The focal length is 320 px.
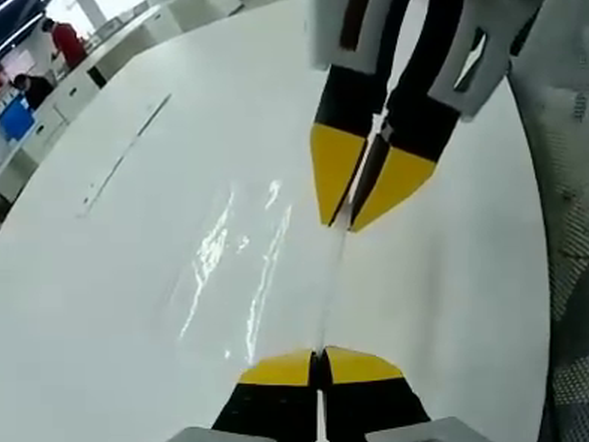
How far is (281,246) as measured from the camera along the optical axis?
27.0 cm

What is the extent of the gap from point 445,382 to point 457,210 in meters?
0.131

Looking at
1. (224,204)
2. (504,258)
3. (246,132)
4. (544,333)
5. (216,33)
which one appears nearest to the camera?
(544,333)

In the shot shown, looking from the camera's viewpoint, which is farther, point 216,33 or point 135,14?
point 135,14

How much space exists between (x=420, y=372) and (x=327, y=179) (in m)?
0.136

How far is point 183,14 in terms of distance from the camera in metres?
2.831

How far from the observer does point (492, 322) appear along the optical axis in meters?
0.170

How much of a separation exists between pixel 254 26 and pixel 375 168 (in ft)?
2.378

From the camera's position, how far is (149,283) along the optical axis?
302mm

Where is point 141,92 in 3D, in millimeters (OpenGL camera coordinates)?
(-389, 317, -686)

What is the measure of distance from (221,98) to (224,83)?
5.6 centimetres

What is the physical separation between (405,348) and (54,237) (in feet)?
1.885

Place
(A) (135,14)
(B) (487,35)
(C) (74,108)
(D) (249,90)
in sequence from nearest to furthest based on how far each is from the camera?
(B) (487,35) → (D) (249,90) → (C) (74,108) → (A) (135,14)

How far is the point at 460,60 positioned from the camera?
0.316 feet

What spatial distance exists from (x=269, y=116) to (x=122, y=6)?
17.481 feet

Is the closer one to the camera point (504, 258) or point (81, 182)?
point (504, 258)

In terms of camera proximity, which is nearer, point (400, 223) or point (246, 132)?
point (400, 223)

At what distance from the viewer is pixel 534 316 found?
0.519ft

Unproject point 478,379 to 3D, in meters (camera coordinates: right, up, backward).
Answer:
(0.111, -0.100, -0.154)

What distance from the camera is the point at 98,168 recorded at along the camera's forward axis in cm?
52.2

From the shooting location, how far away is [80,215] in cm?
45.0

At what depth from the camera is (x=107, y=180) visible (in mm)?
477

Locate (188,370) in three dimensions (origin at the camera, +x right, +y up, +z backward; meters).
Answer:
(-0.089, -0.124, -0.231)
